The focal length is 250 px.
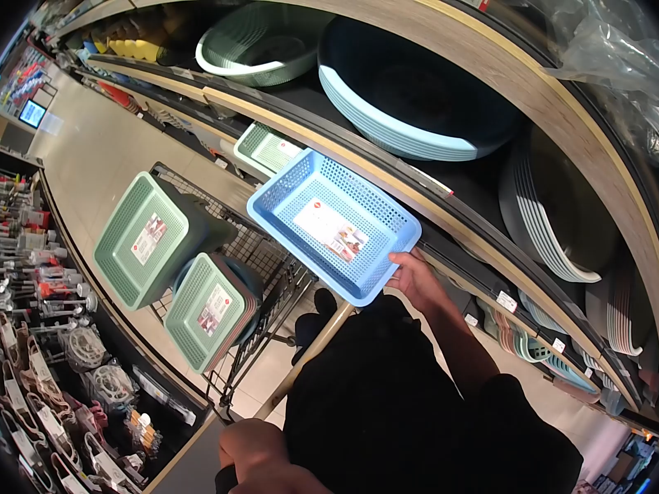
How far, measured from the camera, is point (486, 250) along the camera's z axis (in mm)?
370

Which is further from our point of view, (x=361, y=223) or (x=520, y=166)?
(x=361, y=223)

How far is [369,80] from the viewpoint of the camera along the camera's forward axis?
0.350 m

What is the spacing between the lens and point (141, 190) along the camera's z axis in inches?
20.88

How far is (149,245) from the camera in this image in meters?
0.575

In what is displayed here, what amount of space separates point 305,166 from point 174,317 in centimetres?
54.7

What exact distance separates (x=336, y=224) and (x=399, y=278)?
163mm

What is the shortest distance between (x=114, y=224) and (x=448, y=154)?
0.767 meters

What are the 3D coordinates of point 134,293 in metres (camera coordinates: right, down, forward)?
(-0.544, 0.126, 0.540)

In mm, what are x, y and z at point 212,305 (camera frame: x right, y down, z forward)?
(-314, 155, 617)

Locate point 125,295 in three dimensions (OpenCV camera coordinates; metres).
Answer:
(-0.552, 0.128, 0.509)

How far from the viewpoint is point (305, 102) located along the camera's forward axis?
0.410 metres

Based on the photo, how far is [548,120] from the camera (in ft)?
0.338

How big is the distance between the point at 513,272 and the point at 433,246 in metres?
0.312

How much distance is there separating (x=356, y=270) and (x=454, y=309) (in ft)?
0.644

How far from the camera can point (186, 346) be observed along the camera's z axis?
22.60 inches

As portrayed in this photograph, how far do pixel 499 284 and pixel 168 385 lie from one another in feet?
6.067

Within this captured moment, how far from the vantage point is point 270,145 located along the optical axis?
71.5cm

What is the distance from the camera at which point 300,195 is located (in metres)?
0.512
